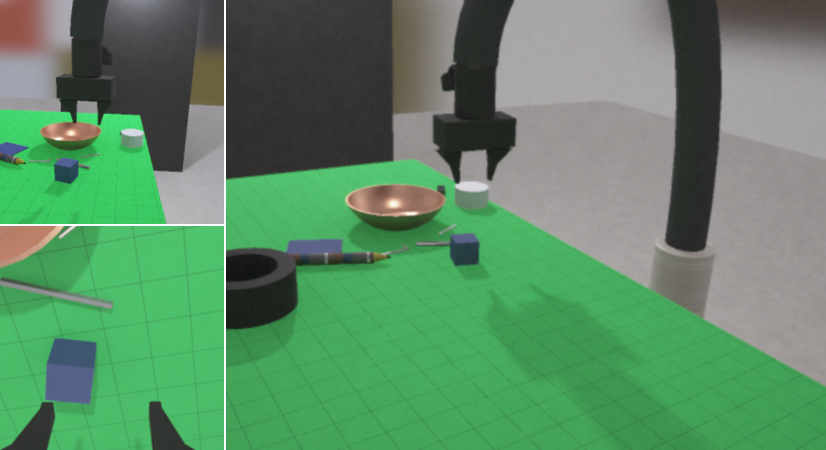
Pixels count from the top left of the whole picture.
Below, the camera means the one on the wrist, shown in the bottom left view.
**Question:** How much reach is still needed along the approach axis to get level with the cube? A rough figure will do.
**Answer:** Estimated 67 mm.

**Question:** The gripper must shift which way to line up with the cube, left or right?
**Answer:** My answer: left.

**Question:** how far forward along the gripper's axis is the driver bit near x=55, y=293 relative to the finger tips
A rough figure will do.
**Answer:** Around 94 mm forward.

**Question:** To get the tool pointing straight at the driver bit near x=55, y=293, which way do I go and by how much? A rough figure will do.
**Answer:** Adjust 38 mm left and 18 mm up.

